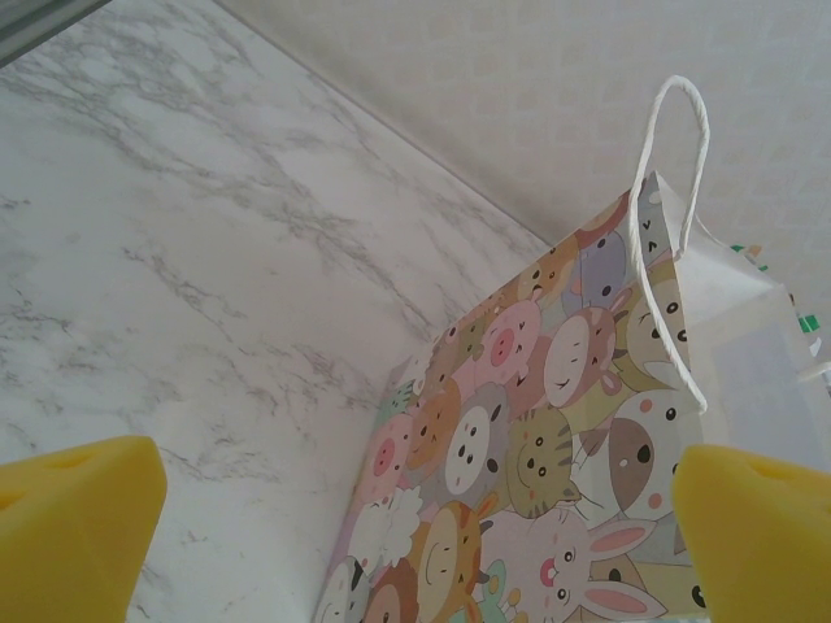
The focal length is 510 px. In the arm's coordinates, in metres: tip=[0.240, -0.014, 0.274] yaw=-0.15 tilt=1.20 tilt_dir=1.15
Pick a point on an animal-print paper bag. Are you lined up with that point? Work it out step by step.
Animal-print paper bag: pixel (520, 441)
Where the gripper would land, going straight down: (146, 584)
Error right in the picture ≈ 0.119 m
Error up in the picture ≈ 0.056 m
Picture right, in the arm's axes = (cos(yaw), sin(yaw)) = (cos(-0.15), sin(-0.15)) = (0.989, -0.149)
Picture up, in the arm's axes = (-sin(yaw), cos(yaw)) = (0.149, 0.989)
Move = error right × picture right + error up × picture up = 0.119 × (0.989, -0.149) + 0.056 × (0.149, 0.989) = (0.126, 0.038) m
Goal = tip + move = (0.240, -0.014) + (0.126, 0.038) = (0.366, 0.024) m
Distance to move = √(0.126² + 0.038²) = 0.132 m
Lined up (within 0.02 m)? 0.132 ≥ 0.02, so no
